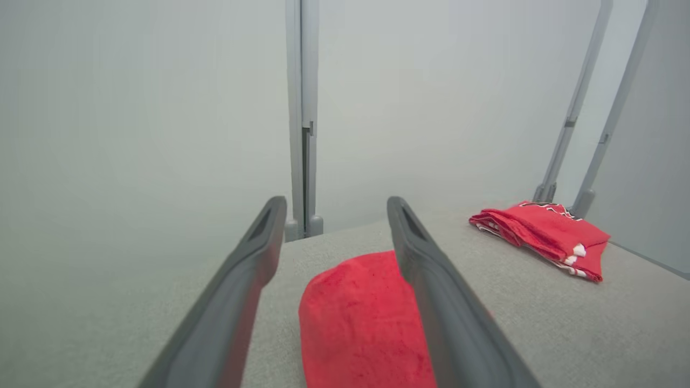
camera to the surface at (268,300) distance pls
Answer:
29.5 cm
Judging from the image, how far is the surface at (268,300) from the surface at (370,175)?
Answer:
49.9 cm
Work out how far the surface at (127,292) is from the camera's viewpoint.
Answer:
30.3 cm
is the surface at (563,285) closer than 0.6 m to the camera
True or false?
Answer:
True
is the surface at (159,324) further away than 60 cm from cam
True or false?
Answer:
False
